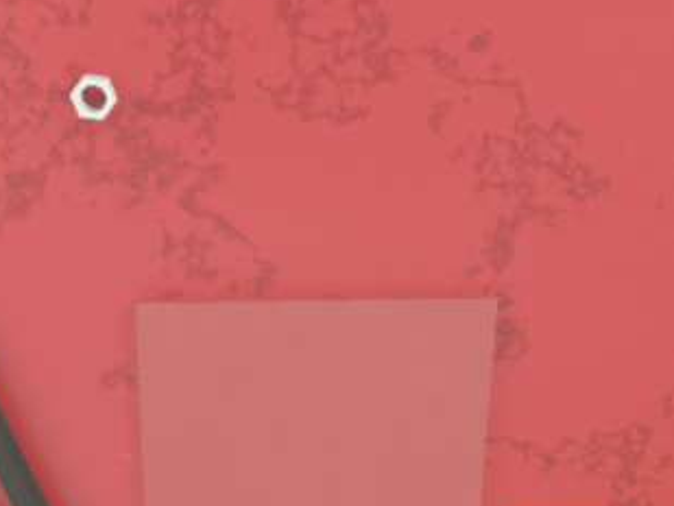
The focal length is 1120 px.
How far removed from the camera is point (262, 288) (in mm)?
299

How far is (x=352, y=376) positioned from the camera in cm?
30.6

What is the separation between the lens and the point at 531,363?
314 millimetres

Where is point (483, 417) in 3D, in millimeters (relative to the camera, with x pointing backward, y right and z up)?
(-314, 40, -46)

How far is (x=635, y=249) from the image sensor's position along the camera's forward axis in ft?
1.00

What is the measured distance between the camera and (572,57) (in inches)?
11.30

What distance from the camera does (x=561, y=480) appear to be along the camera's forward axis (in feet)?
1.08

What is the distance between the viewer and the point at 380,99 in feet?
0.94

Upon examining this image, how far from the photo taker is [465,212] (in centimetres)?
29.8

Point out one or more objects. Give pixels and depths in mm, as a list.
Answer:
- pencil (18,485): 300 mm
- tile (313,446): 312 mm
- nut (90,110): 275 mm
